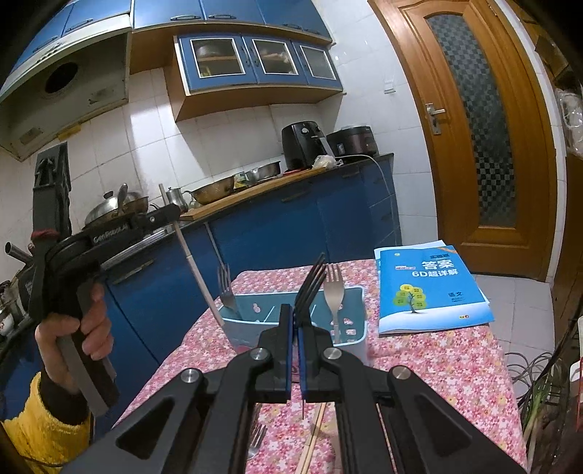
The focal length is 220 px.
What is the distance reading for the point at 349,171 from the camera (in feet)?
3.49

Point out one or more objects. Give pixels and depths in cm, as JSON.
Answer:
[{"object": "wooden chopstick", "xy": [313, 437], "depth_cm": 18.6}, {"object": "blue book", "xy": [426, 288], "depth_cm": 35.0}, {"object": "metal fork", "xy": [257, 437], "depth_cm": 19.8}, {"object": "flowered tablecloth", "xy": [437, 364], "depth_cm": 22.5}, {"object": "box", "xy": [237, 330], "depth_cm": 26.6}, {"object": "black fork", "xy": [309, 288], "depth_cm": 11.6}]

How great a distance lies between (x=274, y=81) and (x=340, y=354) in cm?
128.0

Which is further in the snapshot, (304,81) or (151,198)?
(304,81)

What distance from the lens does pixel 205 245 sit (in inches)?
26.86

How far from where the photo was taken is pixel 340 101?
1.34 m

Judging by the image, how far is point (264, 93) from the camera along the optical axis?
102.0cm

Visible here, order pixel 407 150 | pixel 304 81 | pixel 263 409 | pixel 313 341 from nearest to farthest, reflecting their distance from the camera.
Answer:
pixel 313 341
pixel 263 409
pixel 304 81
pixel 407 150

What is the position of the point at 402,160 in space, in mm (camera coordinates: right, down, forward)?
(725, -610, 1255)

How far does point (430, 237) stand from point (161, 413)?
164.8cm

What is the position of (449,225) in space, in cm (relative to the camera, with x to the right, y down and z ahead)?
(94.0, -16.9, 109.5)

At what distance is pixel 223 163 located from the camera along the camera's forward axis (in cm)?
115.8

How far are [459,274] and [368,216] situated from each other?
894 millimetres

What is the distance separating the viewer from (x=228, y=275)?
1.015ft

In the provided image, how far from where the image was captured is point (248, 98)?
1017 millimetres

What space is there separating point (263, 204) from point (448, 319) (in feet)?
2.25

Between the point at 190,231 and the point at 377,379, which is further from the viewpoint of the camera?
the point at 190,231

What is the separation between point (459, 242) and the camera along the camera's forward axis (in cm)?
108.7
